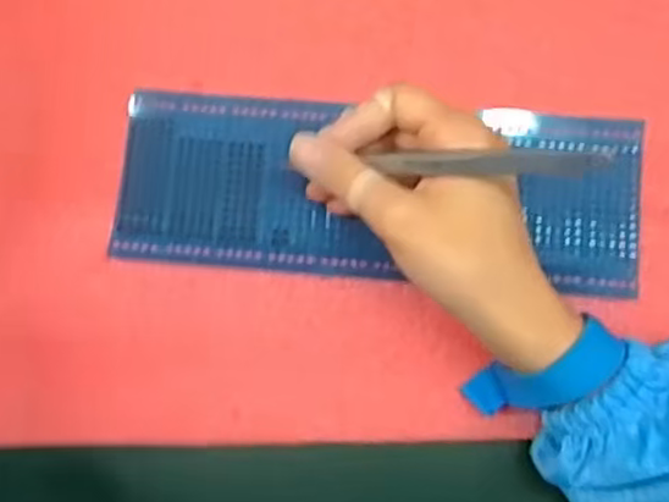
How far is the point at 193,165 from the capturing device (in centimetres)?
40.2

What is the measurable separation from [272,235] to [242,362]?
0.199ft

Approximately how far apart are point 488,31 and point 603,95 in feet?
0.204

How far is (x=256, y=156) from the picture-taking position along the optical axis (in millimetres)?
401

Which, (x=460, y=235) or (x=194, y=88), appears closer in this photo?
(x=460, y=235)

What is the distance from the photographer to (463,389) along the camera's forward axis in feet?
1.243

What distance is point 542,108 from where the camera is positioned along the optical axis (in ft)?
1.310

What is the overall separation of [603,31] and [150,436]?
0.931 ft

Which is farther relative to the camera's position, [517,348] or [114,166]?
[114,166]

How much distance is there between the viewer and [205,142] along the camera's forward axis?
1.324 ft

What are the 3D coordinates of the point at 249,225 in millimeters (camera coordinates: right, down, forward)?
(-40, -12, 398)

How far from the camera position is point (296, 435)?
1.255 feet

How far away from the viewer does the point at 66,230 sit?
395 millimetres

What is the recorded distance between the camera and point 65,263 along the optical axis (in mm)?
393

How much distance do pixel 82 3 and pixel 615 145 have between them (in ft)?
0.872

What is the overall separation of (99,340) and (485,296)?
18.1 centimetres

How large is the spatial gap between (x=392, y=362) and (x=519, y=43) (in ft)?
0.537

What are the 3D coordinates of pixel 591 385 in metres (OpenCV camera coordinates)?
(0.099, 0.052, 0.328)

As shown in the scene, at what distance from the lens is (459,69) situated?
40.4cm

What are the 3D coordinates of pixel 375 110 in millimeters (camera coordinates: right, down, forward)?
(17, -59, 351)
